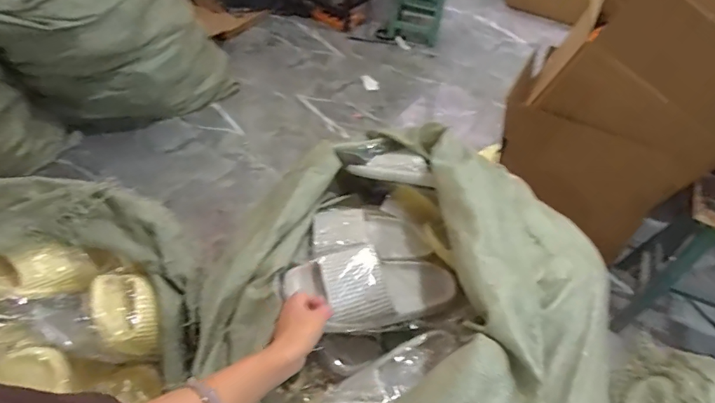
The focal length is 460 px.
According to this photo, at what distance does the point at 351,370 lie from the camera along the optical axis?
0.726 meters

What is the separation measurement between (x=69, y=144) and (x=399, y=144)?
1526 mm

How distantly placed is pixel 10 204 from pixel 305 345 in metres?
0.479

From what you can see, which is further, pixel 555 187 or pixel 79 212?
pixel 555 187

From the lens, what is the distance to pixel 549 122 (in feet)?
4.450

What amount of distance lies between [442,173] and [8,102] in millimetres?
1603

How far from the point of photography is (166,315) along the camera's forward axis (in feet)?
2.322

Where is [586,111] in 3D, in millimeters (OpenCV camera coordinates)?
(730, -285, 1379)

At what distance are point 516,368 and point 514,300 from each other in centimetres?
8.9

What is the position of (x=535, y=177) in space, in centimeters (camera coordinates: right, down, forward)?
(59.0, -8.0, 145.3)

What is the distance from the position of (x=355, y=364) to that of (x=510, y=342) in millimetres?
293

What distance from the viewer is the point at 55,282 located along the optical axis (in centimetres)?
69.9

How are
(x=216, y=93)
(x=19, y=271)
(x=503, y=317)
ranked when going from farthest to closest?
(x=216, y=93) → (x=19, y=271) → (x=503, y=317)

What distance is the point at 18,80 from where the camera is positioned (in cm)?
163.0

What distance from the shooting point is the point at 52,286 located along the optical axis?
27.40 inches

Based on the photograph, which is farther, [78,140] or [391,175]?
[78,140]

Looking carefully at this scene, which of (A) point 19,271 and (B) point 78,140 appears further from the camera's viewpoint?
(B) point 78,140

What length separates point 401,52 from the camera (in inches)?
110.23

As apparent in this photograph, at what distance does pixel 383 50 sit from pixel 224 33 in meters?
0.866

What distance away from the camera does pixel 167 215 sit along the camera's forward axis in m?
0.720

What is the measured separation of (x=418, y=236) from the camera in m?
0.851

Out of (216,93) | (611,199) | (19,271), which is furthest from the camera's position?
(216,93)

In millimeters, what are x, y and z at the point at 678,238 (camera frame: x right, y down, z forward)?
(1000, 115, 1315)
